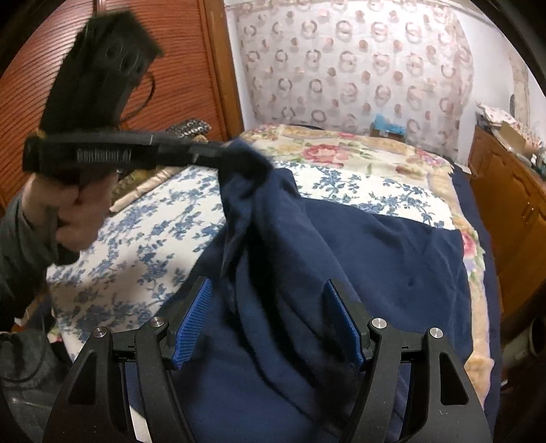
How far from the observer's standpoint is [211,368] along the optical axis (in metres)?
0.121

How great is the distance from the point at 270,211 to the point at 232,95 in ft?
7.481

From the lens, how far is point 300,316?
113mm

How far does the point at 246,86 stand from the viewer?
6.404ft

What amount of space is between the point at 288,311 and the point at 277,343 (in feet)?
0.092

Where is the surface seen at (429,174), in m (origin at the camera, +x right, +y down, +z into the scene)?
(0.820, -0.258, 0.811)

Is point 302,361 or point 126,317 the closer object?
point 302,361

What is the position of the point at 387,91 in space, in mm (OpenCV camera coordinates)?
(1060, -1190, 1354)

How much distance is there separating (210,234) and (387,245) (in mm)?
213

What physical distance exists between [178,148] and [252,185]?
65 mm

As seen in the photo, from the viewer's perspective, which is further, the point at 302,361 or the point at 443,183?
the point at 443,183

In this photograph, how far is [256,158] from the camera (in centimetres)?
14.7

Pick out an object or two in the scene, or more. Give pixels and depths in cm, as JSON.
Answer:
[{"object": "bed", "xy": [358, 163], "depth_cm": 93.0}, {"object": "patterned curtain", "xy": [351, 65], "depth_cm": 135.0}]

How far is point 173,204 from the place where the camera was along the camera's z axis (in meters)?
0.340

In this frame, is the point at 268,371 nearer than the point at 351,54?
Yes

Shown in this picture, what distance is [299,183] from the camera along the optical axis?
0.333 m

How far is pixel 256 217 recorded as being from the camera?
0.502ft

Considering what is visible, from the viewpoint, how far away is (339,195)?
29.7 cm
